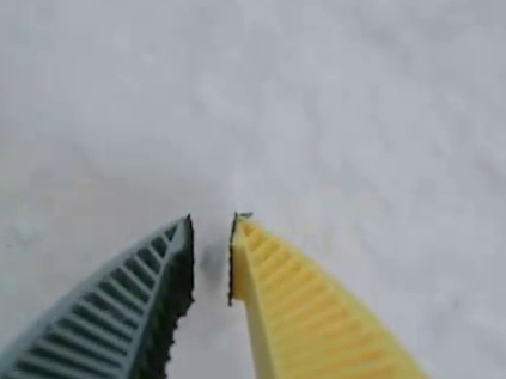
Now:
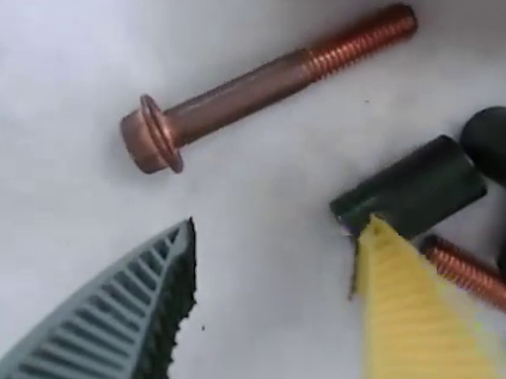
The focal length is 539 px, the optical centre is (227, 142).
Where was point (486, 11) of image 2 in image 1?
out of view
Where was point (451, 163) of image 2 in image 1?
out of view
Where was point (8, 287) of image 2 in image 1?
[351, 55]
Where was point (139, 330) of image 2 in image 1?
on the gripper
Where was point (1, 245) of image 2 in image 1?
[342, 4]
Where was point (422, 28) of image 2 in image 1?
out of view
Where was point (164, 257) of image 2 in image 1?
on the gripper
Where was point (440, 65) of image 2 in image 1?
out of view
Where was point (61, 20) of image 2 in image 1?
out of view
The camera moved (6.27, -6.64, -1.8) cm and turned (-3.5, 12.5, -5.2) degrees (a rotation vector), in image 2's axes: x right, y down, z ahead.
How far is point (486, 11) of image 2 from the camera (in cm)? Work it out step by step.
Match in image 1: out of view, so can't triangulate
Depth: about 13.8 cm
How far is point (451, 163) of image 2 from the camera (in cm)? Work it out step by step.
Match in image 1: out of view, so can't triangulate
Depth: about 13.0 cm
